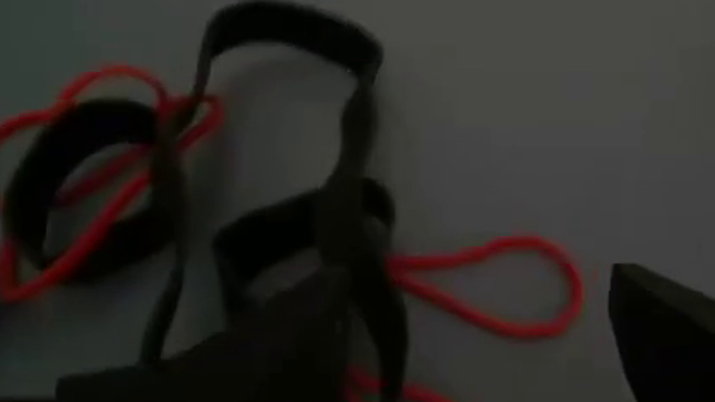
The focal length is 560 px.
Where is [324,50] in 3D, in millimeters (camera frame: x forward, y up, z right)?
(187, 50, -10)

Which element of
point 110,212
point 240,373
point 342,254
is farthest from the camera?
point 110,212

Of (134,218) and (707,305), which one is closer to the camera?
(707,305)

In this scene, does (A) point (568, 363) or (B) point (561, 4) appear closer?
(A) point (568, 363)

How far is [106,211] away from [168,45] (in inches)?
3.17

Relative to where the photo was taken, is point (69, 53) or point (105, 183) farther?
point (69, 53)

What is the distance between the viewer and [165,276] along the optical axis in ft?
0.509

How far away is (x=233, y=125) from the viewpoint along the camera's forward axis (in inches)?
7.10

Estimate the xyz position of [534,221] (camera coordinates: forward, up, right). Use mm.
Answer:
(159, -6, 52)

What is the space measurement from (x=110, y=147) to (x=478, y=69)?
0.120 m

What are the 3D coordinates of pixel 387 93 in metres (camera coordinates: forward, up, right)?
(0.186, 0.036, 0.011)

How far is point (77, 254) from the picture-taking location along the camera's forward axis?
137mm

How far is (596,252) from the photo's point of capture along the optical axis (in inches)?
6.01

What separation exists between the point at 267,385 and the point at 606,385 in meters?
0.102

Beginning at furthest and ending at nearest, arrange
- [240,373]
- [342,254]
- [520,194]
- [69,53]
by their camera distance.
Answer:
[69,53] > [520,194] > [342,254] > [240,373]

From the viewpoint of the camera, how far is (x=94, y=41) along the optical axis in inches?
7.91

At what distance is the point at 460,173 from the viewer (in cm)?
16.8

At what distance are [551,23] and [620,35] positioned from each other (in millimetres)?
26

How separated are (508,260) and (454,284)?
17 mm

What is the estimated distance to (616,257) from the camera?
0.152 m

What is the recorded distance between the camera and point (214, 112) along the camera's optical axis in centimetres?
17.2

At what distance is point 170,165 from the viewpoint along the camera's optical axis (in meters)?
0.148

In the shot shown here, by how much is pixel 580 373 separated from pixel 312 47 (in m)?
0.130
